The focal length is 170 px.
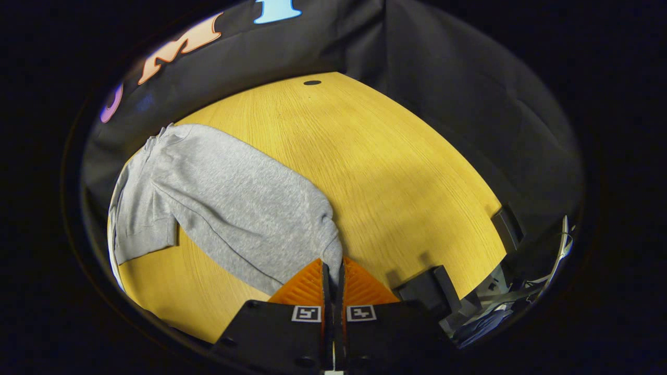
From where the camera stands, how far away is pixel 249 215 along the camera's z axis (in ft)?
0.576

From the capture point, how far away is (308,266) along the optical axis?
123mm

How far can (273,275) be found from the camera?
13.5 centimetres

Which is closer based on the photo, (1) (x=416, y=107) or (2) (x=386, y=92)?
(1) (x=416, y=107)

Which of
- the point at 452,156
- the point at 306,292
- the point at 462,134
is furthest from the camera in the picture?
the point at 462,134

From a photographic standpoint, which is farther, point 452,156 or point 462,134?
point 462,134

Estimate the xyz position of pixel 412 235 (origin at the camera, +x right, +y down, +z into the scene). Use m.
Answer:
(0.087, 0.055, 0.167)

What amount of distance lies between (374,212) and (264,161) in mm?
165

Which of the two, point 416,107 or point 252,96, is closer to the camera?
point 252,96

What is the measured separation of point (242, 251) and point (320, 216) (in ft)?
0.314

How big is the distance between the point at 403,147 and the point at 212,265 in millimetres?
332

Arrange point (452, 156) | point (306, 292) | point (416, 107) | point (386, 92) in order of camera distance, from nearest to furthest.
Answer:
point (306, 292) → point (452, 156) → point (416, 107) → point (386, 92)

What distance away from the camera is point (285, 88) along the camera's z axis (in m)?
0.396

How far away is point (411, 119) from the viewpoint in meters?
0.297

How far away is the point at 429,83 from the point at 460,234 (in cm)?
66.3

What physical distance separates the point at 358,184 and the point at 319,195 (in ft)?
0.174

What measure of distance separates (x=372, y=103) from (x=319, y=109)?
12.7 centimetres

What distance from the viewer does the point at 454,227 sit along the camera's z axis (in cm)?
16.9

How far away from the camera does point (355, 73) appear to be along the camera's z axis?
1.806 ft

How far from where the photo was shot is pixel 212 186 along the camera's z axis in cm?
19.8

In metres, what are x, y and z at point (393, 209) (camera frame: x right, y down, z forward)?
(0.069, 0.023, 0.185)

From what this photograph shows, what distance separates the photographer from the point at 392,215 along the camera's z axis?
18.1cm

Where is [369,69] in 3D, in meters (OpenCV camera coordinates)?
(0.156, -0.626, 0.544)
